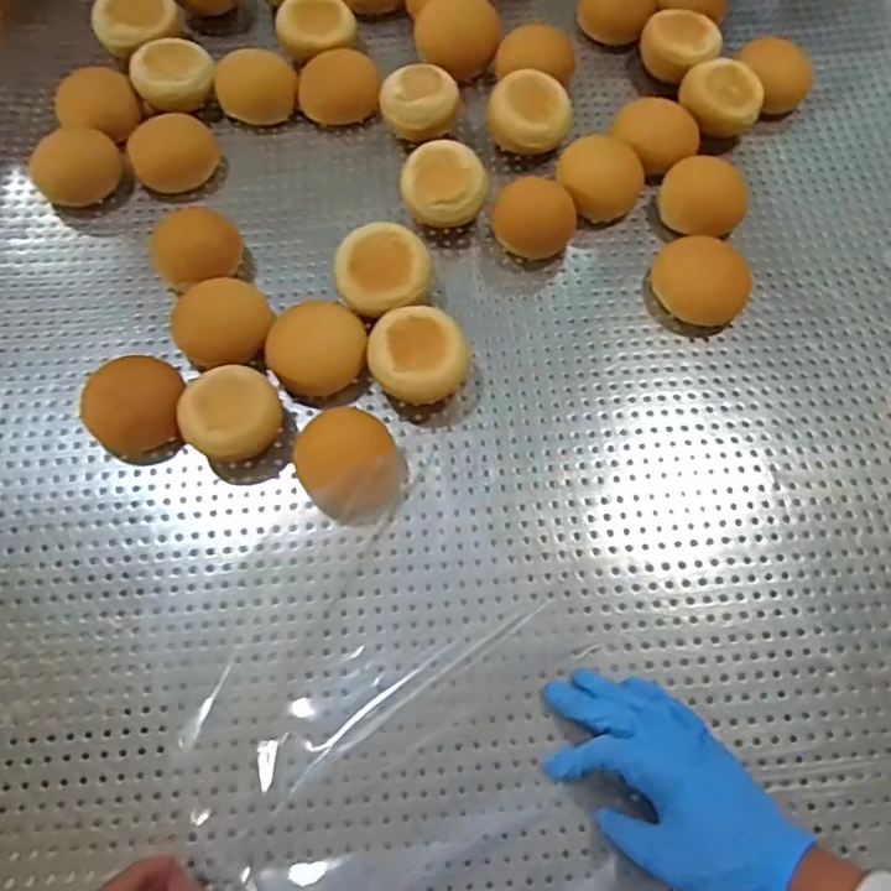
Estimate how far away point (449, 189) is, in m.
0.637
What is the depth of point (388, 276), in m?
0.603
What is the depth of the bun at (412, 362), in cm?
58.8
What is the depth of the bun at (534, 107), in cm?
69.6
